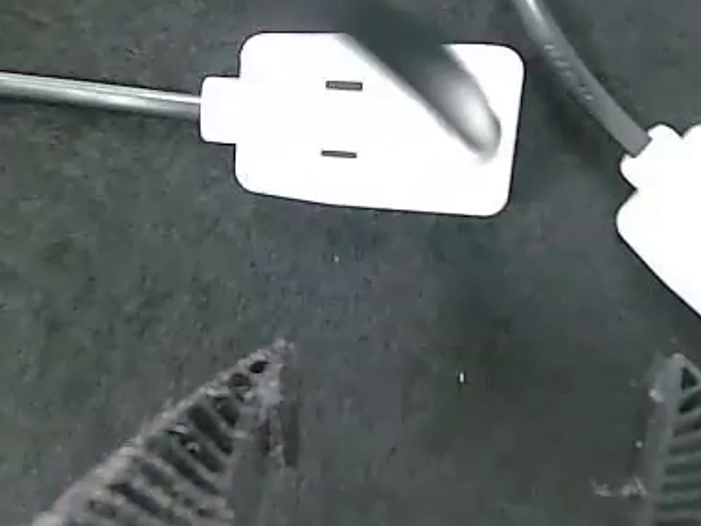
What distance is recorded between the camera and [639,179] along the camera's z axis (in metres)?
0.165

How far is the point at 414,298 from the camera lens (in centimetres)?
17.0

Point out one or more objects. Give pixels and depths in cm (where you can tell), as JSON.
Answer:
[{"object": "dark cord", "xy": [562, 56]}, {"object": "outlet socket", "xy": [368, 127], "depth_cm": 15.2}]

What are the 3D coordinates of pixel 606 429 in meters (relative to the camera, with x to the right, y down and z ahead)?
(0.054, 0.035, 0.176)

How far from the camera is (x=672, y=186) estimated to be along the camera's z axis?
0.164 meters

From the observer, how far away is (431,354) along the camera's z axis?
0.172 metres

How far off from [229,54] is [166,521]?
9.6cm

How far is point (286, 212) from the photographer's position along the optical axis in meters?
0.166

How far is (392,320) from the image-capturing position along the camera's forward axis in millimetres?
170

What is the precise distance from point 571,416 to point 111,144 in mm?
109

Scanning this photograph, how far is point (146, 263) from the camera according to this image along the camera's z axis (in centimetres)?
16.7

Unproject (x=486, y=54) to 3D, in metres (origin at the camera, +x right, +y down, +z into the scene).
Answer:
(0.024, -0.037, 0.148)

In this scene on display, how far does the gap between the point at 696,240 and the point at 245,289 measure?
0.090 m

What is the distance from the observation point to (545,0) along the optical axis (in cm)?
16.0

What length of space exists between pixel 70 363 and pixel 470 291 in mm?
82
